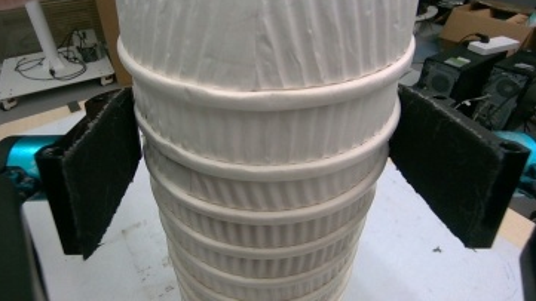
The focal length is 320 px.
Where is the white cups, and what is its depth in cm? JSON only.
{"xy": [266, 190], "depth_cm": 7.3}
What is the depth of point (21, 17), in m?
2.246
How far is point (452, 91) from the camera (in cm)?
143.3
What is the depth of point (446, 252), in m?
0.349
